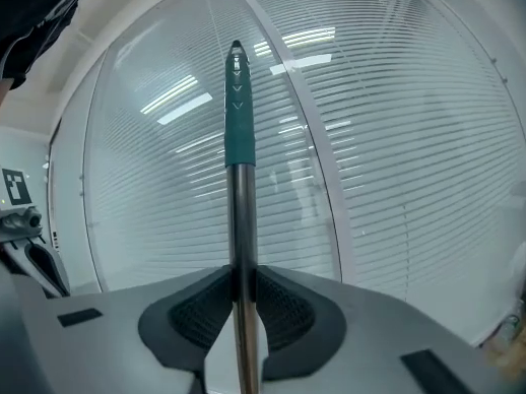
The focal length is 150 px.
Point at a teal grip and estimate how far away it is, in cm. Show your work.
Position in the image: (238, 121)
Opposite edges: (224, 104), (252, 104)
Apparent size = 252 - 224 = 28 px
Actual size: about 2.2 cm
Depth = focal length * actual size / apparent size = 150 * 2.2 / 28 = 11.8 cm
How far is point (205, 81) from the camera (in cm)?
39.2
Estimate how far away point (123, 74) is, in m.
0.55
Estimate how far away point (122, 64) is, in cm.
57.5
